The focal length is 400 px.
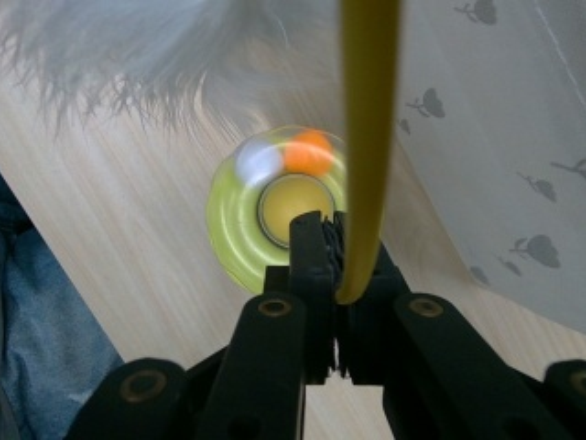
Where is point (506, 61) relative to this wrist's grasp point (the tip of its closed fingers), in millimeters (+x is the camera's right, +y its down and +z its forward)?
(77, -72, 47)

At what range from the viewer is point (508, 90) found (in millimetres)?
167

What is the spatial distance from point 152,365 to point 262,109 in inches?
10.35

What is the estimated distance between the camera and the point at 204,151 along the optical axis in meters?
0.301

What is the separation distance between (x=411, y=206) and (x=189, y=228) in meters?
0.174

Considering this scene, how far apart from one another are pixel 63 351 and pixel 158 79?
0.233 meters

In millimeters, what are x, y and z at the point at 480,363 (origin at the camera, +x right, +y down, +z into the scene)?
(28, 21, 58)

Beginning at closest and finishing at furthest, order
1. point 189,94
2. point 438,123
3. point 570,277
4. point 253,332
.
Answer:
point 253,332
point 570,277
point 438,123
point 189,94

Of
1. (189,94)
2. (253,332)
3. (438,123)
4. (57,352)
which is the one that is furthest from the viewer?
(57,352)

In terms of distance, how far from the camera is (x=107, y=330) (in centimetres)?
30.9

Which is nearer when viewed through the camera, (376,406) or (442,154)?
(442,154)

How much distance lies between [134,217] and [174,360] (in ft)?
0.384

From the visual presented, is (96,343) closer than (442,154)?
No

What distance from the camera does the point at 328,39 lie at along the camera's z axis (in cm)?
29.7

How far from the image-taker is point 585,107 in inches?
5.45

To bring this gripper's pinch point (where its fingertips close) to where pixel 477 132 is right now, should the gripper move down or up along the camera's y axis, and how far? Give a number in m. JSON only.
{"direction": "up", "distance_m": 0.053}

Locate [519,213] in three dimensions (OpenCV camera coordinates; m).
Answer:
(0.119, -0.003, 0.208)

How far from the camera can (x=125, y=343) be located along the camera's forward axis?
1.021ft

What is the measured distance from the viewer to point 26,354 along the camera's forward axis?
0.318m

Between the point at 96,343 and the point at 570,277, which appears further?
the point at 96,343

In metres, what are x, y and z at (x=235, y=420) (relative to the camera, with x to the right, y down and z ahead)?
(-0.007, 0.025, 0.050)

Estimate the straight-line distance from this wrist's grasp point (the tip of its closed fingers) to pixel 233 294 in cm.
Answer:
21.4

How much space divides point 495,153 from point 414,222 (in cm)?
12.2

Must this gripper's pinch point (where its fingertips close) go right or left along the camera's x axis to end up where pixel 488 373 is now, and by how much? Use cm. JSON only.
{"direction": "right", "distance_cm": 1.9}

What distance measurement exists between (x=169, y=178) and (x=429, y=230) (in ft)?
0.679

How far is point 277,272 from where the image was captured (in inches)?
3.86

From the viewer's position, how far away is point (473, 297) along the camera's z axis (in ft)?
1.070
